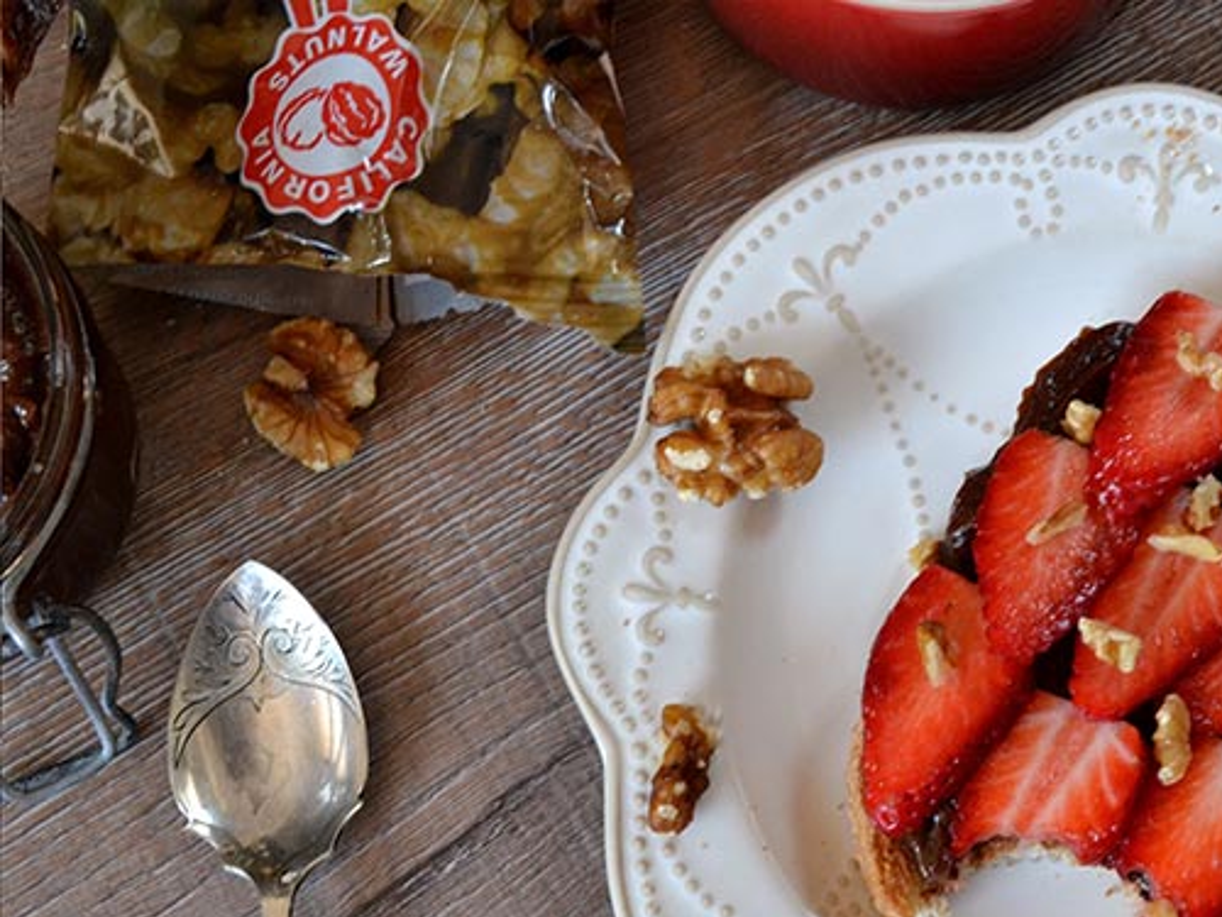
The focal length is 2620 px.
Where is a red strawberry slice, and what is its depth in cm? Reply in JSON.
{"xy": [932, 700], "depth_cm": 46.1}
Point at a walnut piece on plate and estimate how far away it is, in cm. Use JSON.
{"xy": [734, 429], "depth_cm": 47.5}
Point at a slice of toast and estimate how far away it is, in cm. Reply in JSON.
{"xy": [927, 857], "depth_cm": 46.8}
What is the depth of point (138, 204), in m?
0.490
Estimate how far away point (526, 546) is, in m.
0.500
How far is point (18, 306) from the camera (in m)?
0.454
